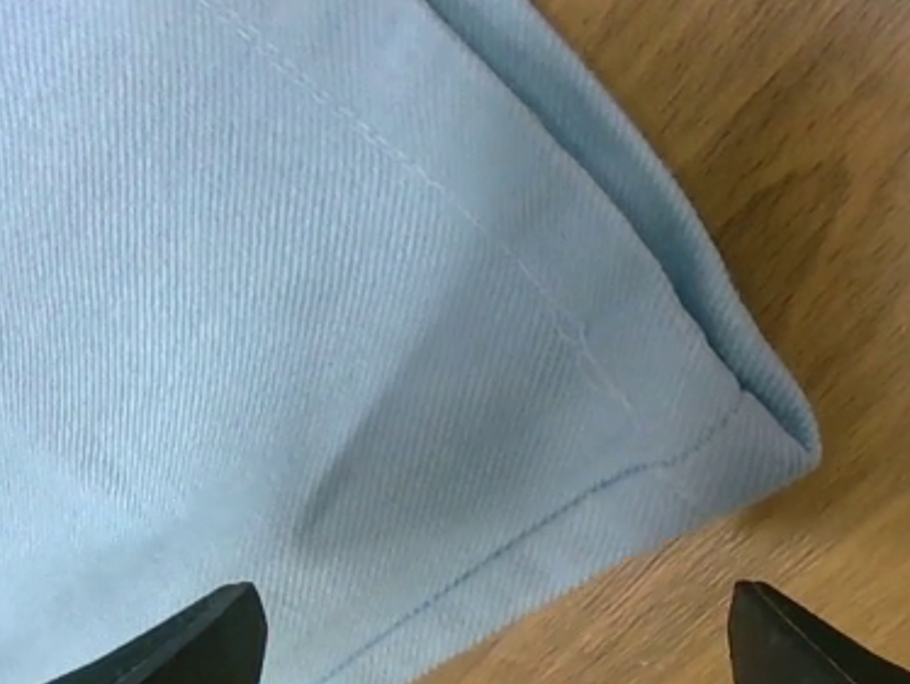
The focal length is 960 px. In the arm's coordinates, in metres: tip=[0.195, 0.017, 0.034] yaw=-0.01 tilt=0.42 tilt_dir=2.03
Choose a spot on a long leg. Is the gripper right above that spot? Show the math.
Long leg: pixel (115, 261)
Where the gripper would land: (523, 534)
Offset right in the image: about -0.067 m
Offset up in the image: about 0.047 m
Image right, in the arm's axes = (cos(yaw), sin(yaw)) = (cos(-0.01), sin(-0.01)) = (1.000, -0.010)
Image up, in the arm's axes = (-sin(yaw), cos(yaw)) = (0.010, 1.000)
Move = offset right * image right + offset up * image up = -0.067 * (1.000, -0.010) + 0.047 * (0.010, 1.000) = (-0.067, 0.048) m
Target = tip + move = (0.195, 0.017) + (-0.067, 0.048) = (0.128, 0.065) m
Distance to move = sqrt((-0.067)^2 + 0.048^2) = 0.082 m
Lined up (within 0.02 m)? 0.082 >= 0.02, so no
